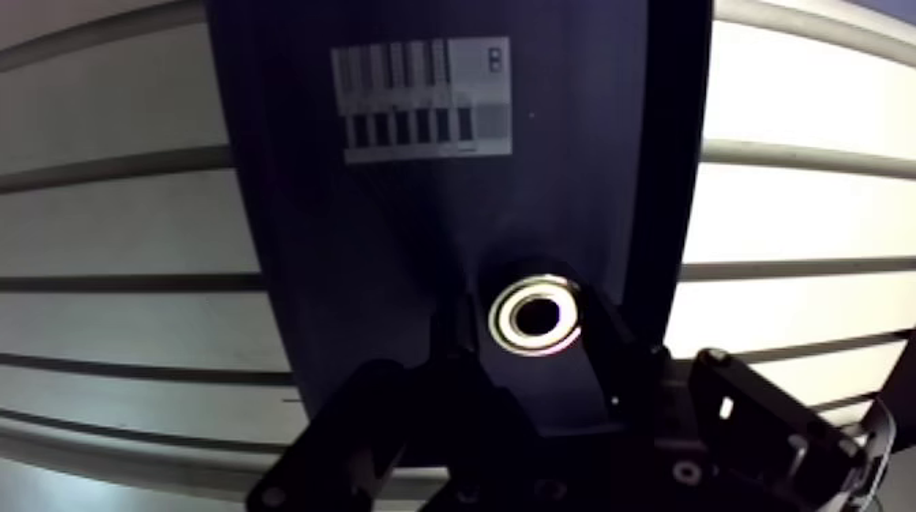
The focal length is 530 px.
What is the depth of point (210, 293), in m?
0.189
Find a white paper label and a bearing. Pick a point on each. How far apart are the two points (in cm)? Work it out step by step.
White paper label: pixel (423, 100), depth ≈ 14.5 cm
Bearing: pixel (535, 315), depth ≈ 17.9 cm
Offset in the image plane ≈ 7.5 cm
Depth offset = 17.9 - 14.5 = 3.4 cm
Distance = √(offset in the image plane² + depth offset²) = √(7.5² + 3.4²) = 8.2 cm
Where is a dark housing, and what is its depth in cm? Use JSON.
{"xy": [356, 245], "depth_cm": 16.9}
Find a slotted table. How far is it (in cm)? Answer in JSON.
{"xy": [124, 204], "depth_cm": 16.8}
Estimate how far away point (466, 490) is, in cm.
9.1
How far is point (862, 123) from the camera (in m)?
0.150
